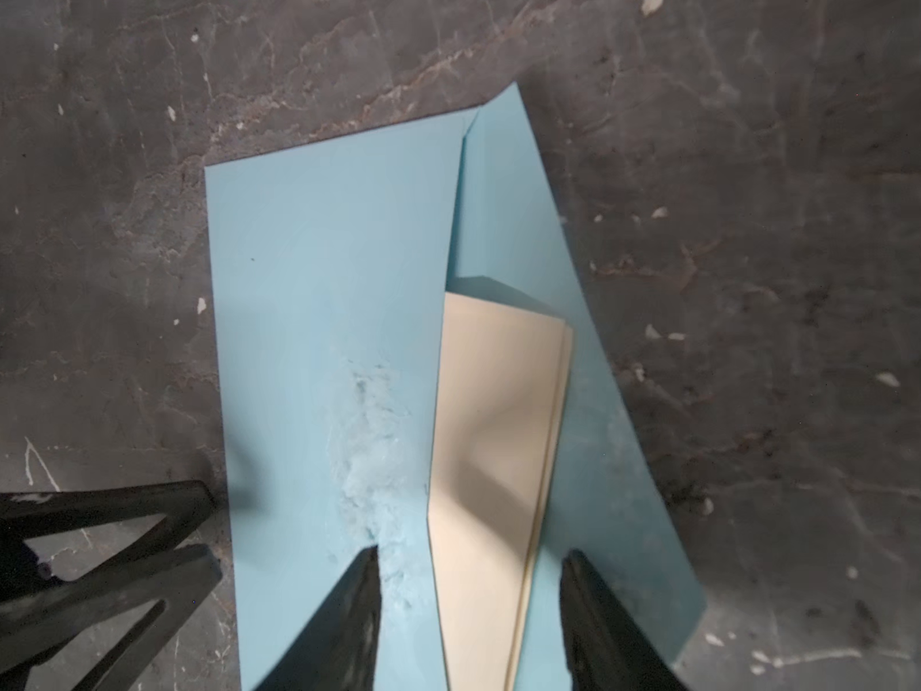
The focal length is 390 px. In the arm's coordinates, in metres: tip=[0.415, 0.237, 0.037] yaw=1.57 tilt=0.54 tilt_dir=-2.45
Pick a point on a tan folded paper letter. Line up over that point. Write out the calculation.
Tan folded paper letter: pixel (494, 450)
Spot straight below the gripper: (493, 522)
Error right in the picture: about 0.000 m
Error up in the picture: about 0.021 m
Picture right, in the arm's axes = (cos(yaw), sin(yaw)) = (cos(1.57), sin(1.57)) = (0.001, 1.000)
Picture up, in the arm's axes = (-sin(yaw), cos(yaw)) = (-1.000, 0.001)
Move = error right * picture right + error up * picture up = 0.000 * (0.001, 1.000) + 0.021 * (-1.000, 0.001) = (-0.021, 0.000) m
Target = tip + move = (0.415, 0.237) + (-0.021, 0.000) = (0.394, 0.237) m
Length of the move = sqrt((-0.021)^2 + 0.000^2) = 0.021 m
Lined up before moving (within 0.02 m)? 0.021 >= 0.02, so no
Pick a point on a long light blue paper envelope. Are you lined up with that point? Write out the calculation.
Long light blue paper envelope: pixel (315, 298)
Spot straight below the gripper: (493, 522)
Error right in the picture: about -0.064 m
Error up in the picture: about 0.063 m
Picture right, in the arm's axes = (cos(yaw), sin(yaw)) = (cos(1.57), sin(1.57)) = (0.001, 1.000)
Picture up, in the arm's axes = (-sin(yaw), cos(yaw)) = (-1.000, 0.001)
Move = error right * picture right + error up * picture up = -0.064 * (0.001, 1.000) + 0.063 * (-1.000, 0.001) = (-0.063, -0.064) m
Target = tip + move = (0.415, 0.237) + (-0.063, -0.064) = (0.352, 0.173) m
Length of the move = sqrt((-0.063)^2 + (-0.064)^2) = 0.090 m
Lined up (within 0.02 m)? 0.090 >= 0.02, so no
